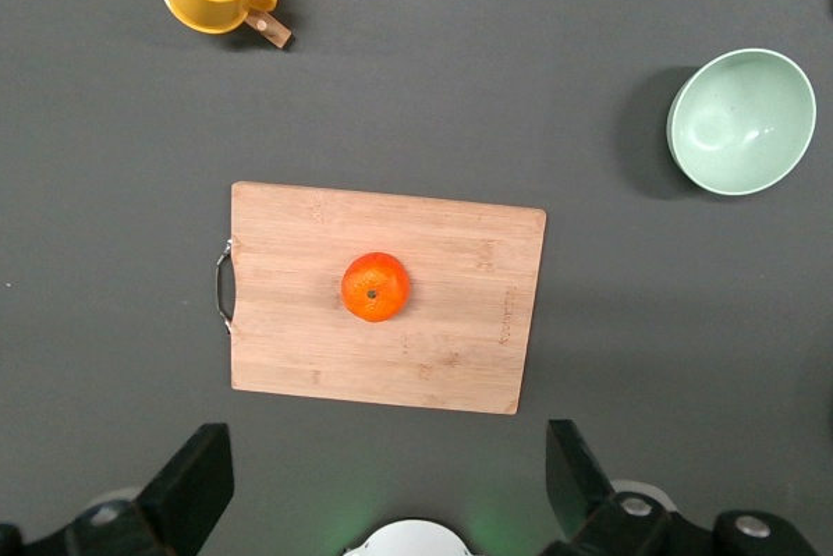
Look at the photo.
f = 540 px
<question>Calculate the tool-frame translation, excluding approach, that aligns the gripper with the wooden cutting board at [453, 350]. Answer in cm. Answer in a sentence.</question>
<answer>Aligning the claw with the wooden cutting board at [453, 350] in the gripper's frame takes 4.1 centimetres right and 8.5 centimetres down.</answer>
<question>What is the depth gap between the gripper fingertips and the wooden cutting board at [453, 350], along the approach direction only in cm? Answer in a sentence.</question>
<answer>Depth-wise, along the approach, the wooden cutting board lies in front of the fingers by 43.1 centimetres.</answer>
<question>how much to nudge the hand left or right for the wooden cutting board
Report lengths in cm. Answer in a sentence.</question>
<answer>To be in line with the wooden cutting board, the fingertips should slide 4.1 centimetres right.</answer>
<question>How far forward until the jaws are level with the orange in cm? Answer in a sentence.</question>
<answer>Moving straight along its axis, the tool tip reaches the level of the orange after 36.3 centimetres.</answer>
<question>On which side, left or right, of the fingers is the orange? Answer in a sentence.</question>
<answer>With the gripper as reference, the orange sits to the left.</answer>
